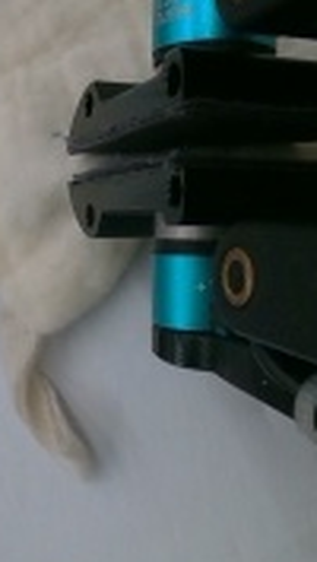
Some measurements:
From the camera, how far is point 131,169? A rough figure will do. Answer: 4 in
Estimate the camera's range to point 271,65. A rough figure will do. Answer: 3 in
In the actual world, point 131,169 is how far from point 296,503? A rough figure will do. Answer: 2 in
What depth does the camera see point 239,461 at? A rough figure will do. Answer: 4 in
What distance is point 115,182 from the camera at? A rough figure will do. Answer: 4 in
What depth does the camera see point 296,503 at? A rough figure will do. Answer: 4 in
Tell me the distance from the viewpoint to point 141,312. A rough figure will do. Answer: 4 in
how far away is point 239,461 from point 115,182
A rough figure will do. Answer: 2 in
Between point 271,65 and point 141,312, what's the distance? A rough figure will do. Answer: 2 in
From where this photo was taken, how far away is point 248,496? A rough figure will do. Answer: 4 in
